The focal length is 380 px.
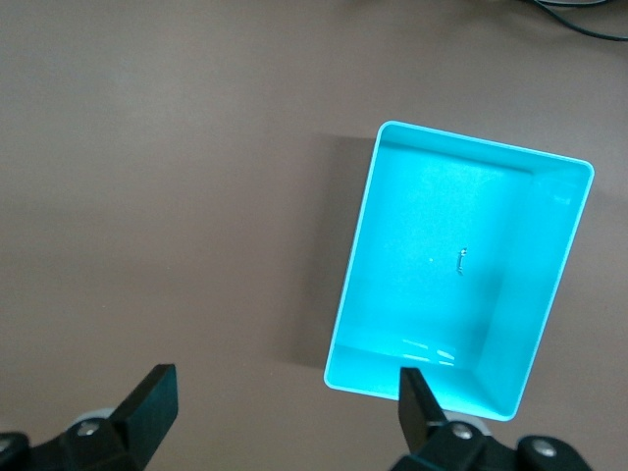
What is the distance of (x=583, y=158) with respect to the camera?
0.509m

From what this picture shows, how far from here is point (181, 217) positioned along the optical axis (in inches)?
21.01

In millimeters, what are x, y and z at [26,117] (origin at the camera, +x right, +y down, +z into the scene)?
(-398, -164, 516)

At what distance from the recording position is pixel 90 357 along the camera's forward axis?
57.1 cm

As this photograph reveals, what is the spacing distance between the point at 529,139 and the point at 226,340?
1.675 feet

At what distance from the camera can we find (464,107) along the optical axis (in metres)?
0.501

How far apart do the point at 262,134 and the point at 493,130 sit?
0.310 meters

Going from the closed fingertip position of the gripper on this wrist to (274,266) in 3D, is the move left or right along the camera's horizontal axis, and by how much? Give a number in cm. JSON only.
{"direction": "left", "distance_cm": 4.9}

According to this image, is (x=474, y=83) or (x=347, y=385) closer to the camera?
(x=347, y=385)

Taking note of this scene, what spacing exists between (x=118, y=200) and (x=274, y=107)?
25.5 cm

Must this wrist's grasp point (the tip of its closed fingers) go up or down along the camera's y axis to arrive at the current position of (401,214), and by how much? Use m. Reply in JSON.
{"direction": "up", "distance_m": 0.091}

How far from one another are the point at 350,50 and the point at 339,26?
3.4 cm

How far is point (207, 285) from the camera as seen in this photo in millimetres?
549

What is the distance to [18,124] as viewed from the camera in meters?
0.518

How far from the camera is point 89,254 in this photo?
0.545 metres

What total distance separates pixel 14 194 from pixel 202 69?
0.324 m

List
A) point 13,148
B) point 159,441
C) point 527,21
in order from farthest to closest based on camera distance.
point 13,148
point 527,21
point 159,441

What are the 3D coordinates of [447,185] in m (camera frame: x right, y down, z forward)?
(0.180, -0.070, 0.519)

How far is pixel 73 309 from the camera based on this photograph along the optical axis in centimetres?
56.0

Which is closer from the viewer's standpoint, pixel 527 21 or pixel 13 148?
pixel 527 21

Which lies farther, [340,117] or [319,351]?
[319,351]

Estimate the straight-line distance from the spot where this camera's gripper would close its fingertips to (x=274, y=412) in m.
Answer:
0.468

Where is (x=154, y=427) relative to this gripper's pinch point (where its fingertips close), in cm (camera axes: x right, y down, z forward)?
(-4.4, 0.5, -3.5)

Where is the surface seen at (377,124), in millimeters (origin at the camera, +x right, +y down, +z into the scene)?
(82, -151, 507)

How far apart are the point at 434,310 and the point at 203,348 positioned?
1.130 feet

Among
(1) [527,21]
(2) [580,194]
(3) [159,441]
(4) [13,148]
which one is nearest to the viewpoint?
(3) [159,441]

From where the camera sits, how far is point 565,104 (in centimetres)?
49.8
